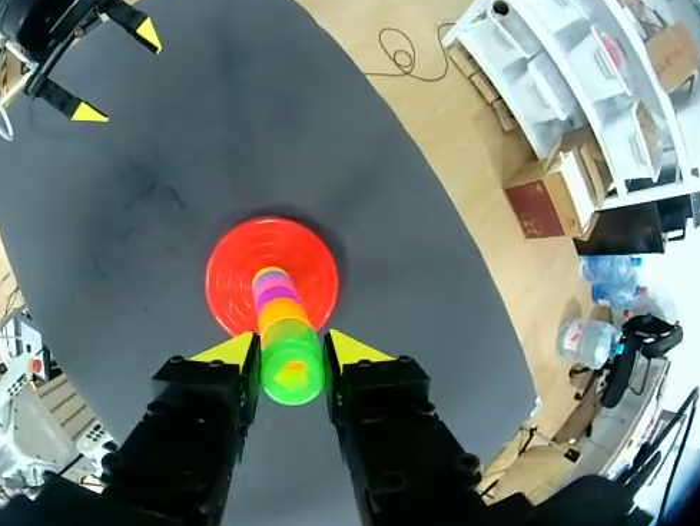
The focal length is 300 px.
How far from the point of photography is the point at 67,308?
30.4 centimetres

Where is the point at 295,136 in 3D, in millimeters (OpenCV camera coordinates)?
(-71, -171, 382)

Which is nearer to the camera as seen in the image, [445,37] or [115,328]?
[115,328]

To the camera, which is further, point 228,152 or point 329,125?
point 329,125

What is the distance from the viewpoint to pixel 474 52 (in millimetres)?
1178

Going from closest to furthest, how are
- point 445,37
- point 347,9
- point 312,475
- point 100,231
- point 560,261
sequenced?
point 100,231 < point 312,475 < point 347,9 < point 445,37 < point 560,261

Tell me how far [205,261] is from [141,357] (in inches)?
7.02

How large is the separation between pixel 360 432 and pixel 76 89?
582mm

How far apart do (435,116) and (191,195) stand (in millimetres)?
1250

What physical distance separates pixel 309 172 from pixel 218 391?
1.162ft

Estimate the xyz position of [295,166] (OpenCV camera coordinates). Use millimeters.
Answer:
(-71, -128, 385)

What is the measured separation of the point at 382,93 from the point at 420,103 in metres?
0.187

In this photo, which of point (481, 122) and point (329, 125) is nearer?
point (329, 125)

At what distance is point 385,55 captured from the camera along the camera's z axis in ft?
3.880

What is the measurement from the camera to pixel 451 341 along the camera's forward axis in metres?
0.458

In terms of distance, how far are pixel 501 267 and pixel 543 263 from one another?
35.7cm

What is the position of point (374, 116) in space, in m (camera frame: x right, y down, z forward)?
(0.041, -0.212, 0.409)

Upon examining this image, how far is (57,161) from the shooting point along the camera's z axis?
0.282m

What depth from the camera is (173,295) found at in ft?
1.153

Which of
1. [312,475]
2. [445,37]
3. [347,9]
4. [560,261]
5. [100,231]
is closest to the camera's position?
[100,231]

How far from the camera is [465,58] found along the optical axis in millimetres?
1280

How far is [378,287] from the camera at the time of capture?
1.386ft

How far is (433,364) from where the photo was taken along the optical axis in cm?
45.2
